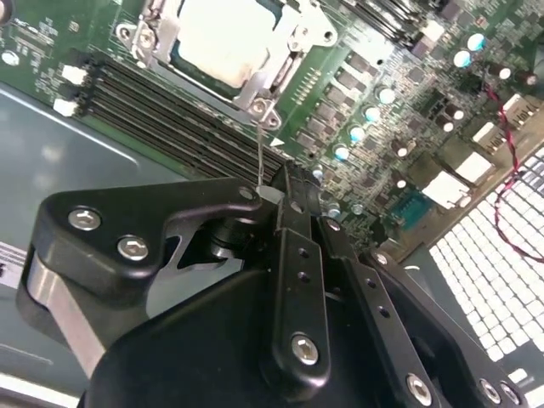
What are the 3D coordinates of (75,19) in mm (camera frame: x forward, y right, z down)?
(178, -104, -98)

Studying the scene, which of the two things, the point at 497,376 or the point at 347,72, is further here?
the point at 347,72

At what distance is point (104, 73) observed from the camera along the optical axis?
188 mm

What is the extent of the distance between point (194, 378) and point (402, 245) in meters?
0.19

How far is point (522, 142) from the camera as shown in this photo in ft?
0.58

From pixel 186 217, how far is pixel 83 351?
0.04 meters

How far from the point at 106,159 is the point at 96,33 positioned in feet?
0.23

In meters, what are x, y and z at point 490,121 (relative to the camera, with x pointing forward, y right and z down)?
(0.185, 0.122, -0.045)

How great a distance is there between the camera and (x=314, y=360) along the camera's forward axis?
0.201 feet

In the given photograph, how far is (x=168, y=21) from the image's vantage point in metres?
0.17

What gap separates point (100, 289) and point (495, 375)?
0.308ft

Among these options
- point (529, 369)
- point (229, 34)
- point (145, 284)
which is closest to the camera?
point (145, 284)

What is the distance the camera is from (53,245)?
6.5cm

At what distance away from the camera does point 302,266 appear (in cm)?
8.6

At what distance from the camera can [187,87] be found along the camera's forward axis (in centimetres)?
19.2

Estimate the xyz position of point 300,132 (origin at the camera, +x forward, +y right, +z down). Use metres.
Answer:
(0.205, 0.018, -0.043)

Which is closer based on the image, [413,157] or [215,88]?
[215,88]

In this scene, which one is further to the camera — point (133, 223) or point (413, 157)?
point (413, 157)

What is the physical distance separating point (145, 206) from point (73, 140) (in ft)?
0.51

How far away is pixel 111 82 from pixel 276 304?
0.578 ft

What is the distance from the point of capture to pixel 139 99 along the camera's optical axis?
0.20 metres

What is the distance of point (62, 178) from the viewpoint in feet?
0.70

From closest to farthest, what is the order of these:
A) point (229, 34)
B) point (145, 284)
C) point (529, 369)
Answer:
1. point (145, 284)
2. point (529, 369)
3. point (229, 34)
